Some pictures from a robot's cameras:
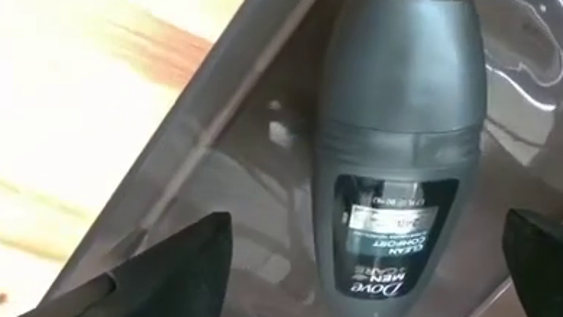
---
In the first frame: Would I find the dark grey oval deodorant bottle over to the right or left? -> Right
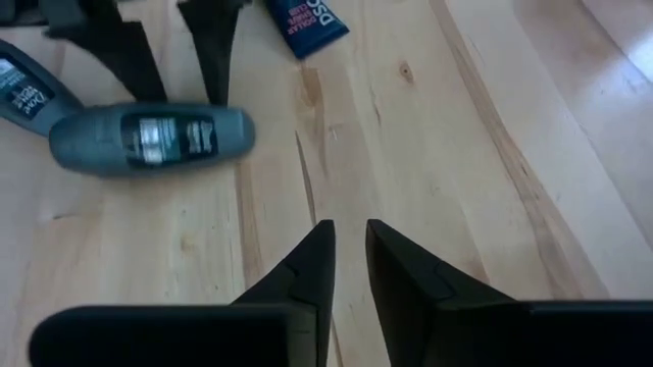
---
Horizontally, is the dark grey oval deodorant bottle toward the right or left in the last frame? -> Left
